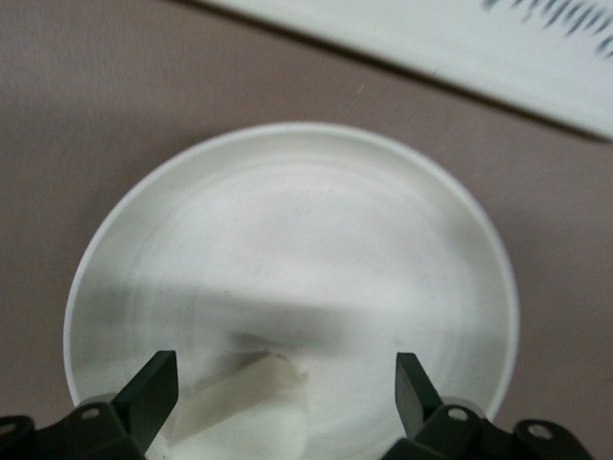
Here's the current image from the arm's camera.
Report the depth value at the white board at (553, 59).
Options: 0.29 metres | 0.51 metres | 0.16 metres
0.16 metres
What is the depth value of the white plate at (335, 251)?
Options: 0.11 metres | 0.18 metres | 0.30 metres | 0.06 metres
0.18 metres
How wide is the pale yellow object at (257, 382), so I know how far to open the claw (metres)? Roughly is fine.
0.02 metres
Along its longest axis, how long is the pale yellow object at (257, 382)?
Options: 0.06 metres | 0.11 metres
0.06 metres
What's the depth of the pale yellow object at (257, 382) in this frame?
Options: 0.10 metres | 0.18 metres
0.18 metres
